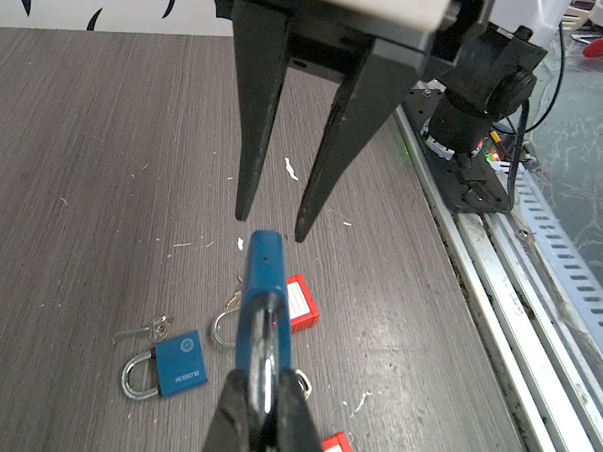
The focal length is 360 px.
Would rotating the camera to the left push the blue padlock at <179, 352> further from the centre of view?
Options: yes | no
no
To get the blue padlock at <179, 352> out of the picture by the shortest sideways route, do I slide it left or right?
Options: right | left
left
